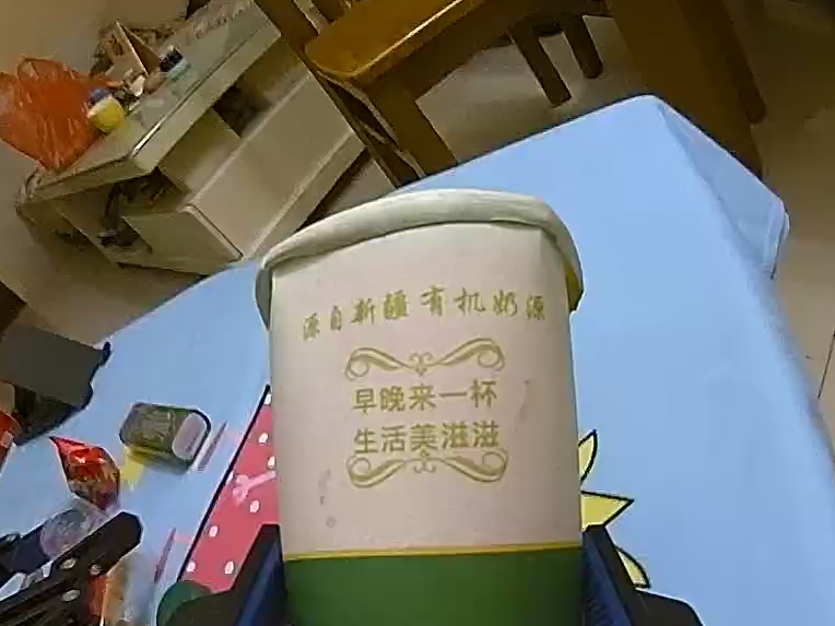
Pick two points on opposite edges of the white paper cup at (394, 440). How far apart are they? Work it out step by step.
True size ~ 4.8 cm
Endpoints: (277, 452), (575, 423)
Size in the image = sqrt((575 - 277)**2 + (452 - 423)**2) = 299 px
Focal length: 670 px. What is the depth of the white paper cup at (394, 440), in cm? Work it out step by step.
Depth = focal length * true size / size in the image = 670 * 4.8 / 299 = 10.8 cm
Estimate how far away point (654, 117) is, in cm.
32.7
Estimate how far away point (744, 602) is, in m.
0.170
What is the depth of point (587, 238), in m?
0.297
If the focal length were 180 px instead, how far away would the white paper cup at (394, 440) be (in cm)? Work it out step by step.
Depth = focal length * true size / size in the image = 180 * 4.8 / 299 = 2.9 cm
